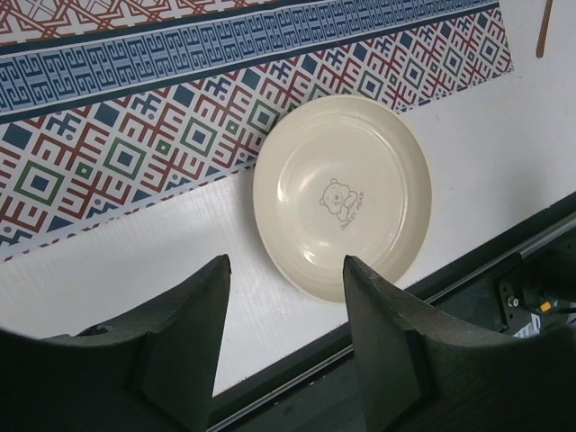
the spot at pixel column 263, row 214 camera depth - 31.9cm.
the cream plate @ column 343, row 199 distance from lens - 36.1cm.
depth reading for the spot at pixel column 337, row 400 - 37.1cm.
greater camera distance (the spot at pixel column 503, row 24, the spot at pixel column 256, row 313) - The spot at pixel column 503, row 24.
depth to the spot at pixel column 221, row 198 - 31.2cm.
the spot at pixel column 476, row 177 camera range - 43.4cm.
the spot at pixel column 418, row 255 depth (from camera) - 36.9cm.
